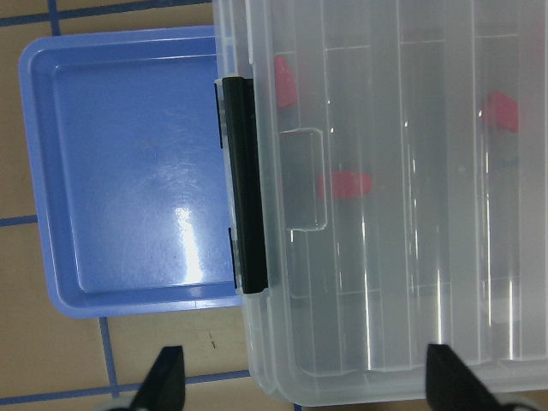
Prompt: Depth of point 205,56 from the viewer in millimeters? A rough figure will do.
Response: roughly 482mm

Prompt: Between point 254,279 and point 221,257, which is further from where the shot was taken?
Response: point 221,257

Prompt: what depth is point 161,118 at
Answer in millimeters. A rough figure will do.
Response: roughly 488mm

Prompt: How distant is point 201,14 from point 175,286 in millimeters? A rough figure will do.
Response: roughly 339mm

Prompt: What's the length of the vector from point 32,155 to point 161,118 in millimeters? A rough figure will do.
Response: roughly 155mm

